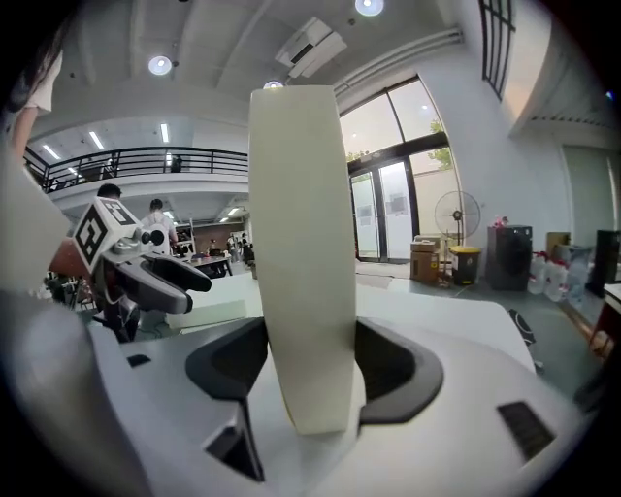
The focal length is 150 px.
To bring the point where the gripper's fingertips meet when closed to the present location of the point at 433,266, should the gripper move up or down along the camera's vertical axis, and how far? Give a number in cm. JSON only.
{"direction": "down", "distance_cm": 29.4}

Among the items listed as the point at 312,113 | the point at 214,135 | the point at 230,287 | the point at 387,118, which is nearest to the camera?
the point at 312,113

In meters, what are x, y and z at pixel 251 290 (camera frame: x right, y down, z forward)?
(-0.258, 0.205, 0.605)

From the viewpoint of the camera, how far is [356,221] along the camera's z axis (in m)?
3.763

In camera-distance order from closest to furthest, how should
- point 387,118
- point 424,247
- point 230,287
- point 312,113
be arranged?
1. point 312,113
2. point 230,287
3. point 424,247
4. point 387,118

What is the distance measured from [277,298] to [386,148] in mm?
3950

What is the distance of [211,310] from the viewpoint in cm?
34.3

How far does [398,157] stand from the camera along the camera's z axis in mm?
2660

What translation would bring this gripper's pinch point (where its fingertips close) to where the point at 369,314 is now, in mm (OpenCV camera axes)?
(159, 126, 232)

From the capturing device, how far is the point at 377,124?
281.1 centimetres

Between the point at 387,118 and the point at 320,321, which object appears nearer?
the point at 320,321

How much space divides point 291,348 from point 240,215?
7.505 metres

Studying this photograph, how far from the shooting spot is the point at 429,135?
6.728 ft

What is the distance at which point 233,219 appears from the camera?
6.591 meters

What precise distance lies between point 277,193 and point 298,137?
35 mm

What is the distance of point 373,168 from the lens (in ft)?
10.395

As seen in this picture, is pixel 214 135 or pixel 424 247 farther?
pixel 214 135

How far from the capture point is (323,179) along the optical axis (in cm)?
7.1

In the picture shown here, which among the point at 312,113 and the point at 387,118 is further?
the point at 387,118

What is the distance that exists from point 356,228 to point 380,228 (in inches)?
26.95

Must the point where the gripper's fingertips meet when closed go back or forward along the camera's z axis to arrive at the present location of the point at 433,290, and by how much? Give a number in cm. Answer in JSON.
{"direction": "forward", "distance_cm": 153.7}

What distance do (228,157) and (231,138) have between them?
774 mm

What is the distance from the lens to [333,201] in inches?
2.83

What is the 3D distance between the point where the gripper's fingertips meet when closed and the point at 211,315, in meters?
0.392

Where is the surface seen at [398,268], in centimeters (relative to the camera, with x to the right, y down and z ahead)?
(186.9, 50.7, 279.0)

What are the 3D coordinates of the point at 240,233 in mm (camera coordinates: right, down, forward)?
(-3507, -554, 6893)

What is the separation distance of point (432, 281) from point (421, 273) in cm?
21.5
